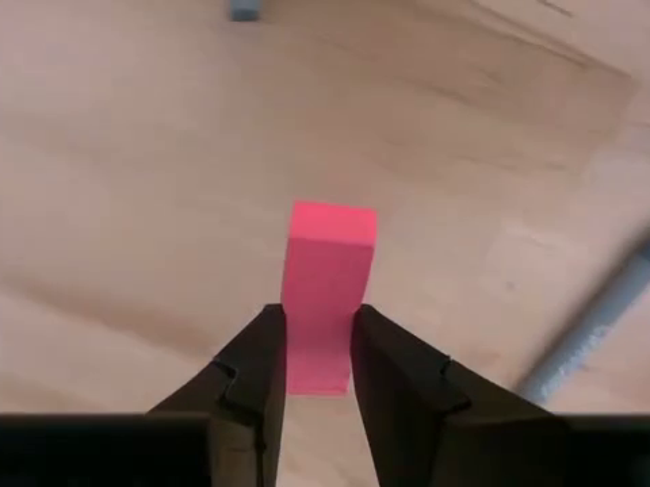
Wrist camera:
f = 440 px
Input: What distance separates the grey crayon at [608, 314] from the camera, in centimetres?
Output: 15.0 centimetres
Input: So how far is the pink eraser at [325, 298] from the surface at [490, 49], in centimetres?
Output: 8.0 centimetres
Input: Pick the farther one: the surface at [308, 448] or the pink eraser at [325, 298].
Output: The surface at [308, 448]
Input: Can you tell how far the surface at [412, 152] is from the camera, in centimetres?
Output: 13.3 centimetres
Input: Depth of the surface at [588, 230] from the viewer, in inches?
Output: 5.5 inches
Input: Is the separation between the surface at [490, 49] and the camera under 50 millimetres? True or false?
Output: False
